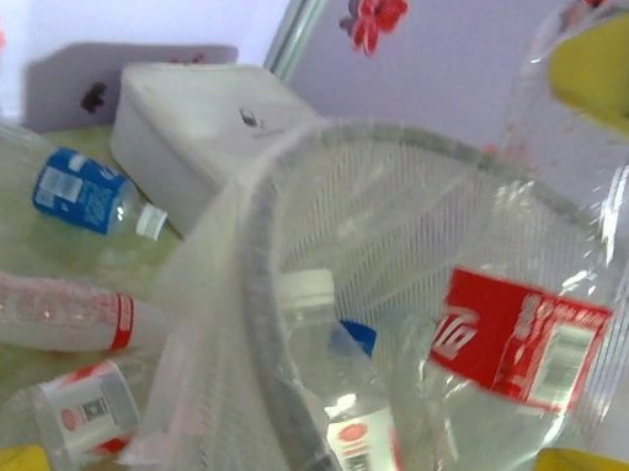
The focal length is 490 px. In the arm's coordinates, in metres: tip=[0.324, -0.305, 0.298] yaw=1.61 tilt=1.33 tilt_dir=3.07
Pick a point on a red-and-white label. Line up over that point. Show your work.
Red-and-white label: at (522, 340)
Going straight down, the gripper lands: below the picture
Error right in the picture ≈ 0.109 m
Error up in the picture ≈ 0.078 m
Picture right, in the arm's axes = (cos(yaw), sin(yaw)) = (cos(1.61), sin(1.61)) = (-0.039, 0.999)
Picture up, in the arm's axes = (-sin(yaw), cos(yaw)) = (-0.999, -0.039)
Move = error right · picture right + error up · picture up = 0.109 · (-0.039, 0.999) + 0.078 · (-0.999, -0.039) = (-0.082, 0.106) m
New position = tip + move = (0.324, -0.305) + (-0.082, 0.106) = (0.242, -0.199) m
Distance to move = √((-0.082)² + 0.106²) = 0.134 m
Lined up before moving (within 0.02 m)? 0.134 ≥ 0.02, so no
